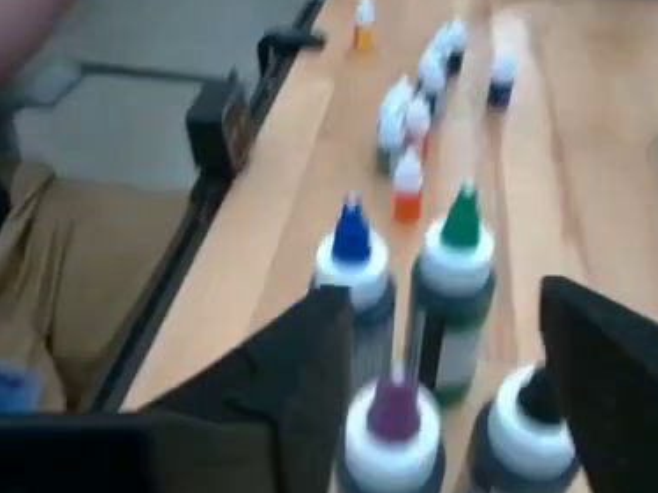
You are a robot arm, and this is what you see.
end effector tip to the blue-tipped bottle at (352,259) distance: 9.8 cm
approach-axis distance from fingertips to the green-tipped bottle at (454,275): 9.4 cm
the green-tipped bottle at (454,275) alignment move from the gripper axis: right by 1.2 cm, down by 4.5 cm
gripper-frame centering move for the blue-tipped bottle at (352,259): left by 2.5 cm, down by 3.6 cm
